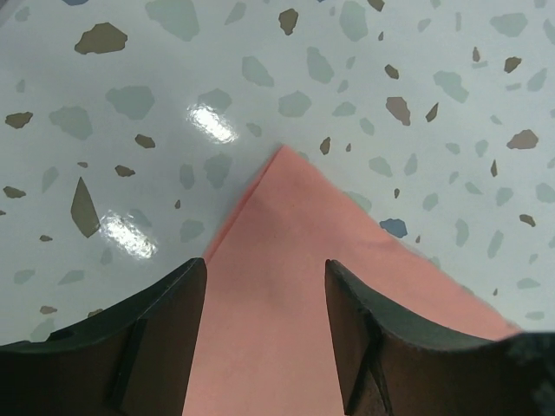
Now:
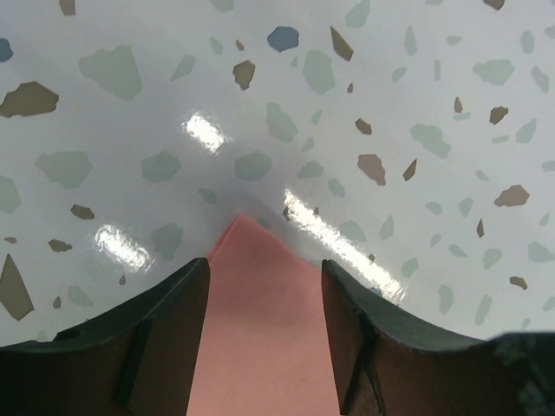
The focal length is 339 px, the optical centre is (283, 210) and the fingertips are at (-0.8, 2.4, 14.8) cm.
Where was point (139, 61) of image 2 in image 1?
[197, 6]
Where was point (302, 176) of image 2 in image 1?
[337, 114]
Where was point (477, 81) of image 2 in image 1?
[494, 32]
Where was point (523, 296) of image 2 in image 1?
[531, 233]
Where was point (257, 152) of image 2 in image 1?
[299, 92]
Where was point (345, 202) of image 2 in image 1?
[374, 139]
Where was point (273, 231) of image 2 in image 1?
[311, 163]
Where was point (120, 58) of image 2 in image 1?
[180, 2]
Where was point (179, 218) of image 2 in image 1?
[229, 149]
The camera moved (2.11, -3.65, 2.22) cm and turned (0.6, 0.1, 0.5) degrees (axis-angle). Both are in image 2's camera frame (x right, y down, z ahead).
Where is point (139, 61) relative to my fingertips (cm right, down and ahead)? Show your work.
In image 1: (197, 6)
Lens distortion: small
Corrected for the turn = (197, 6) rotated by (-0.6, -0.1, -0.5) degrees = (195, 11)
Parallax in x = 195 - 139 = 56 px
Pixels from centre = 195 - 283 = -88 px
Depth = (focal length * move right - pixels from centre * move ahead) / parallax = (339 * 2.11 - (-88) * 2.22) / 56 = (715.29 - (-195.36)) / 56 = 910.65 / 56 = 16.3 cm
Right of the camera = (x - centre x) * depth / focal length = (139 - 283) * 16.3 / 339 = -6.9 cm
Down from the camera = (y - centre y) * depth / focal length = (61 - 210) * 16.3 / 339 = -7.2 cm
Offset = (right, down, depth) - fingertips = (-6.9, -7.2, 16.3) - (-0.8, 2.4, 14.8) = (-6.1, -9.6, 1.5) cm
Between the fingers? no
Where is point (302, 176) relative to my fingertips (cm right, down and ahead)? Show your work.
In image 1: (337, 114)
Lens distortion: small
Corrected for the turn = (337, 114) rotated by (-0.6, -0.1, -0.5) degrees = (335, 117)
Parallax in y = 117 - 176 = -59 px
Pixels from centre = 117 - 210 = -93 px
Depth = (focal length * move down - pixels from centre * move ahead) / parallax = (339 * (-3.65) - (-93) * 2.22) / (-59) = (-1237.35 - (-206.46)) / (-59) = -1030.89 / (-59) = 17.5 cm
Right of the camera = (x - centre x) * depth / focal length = (302 - 283) * 17.5 / 339 = 1.0 cm
Down from the camera = (y - centre y) * depth / focal length = (176 - 210) * 17.5 / 339 = -1.8 cm
Offset = (right, down, depth) - fingertips = (1.0, -1.8, 17.5) - (-0.8, 2.4, 14.8) = (1.8, -4.2, 2.7) cm
Between the fingers? no
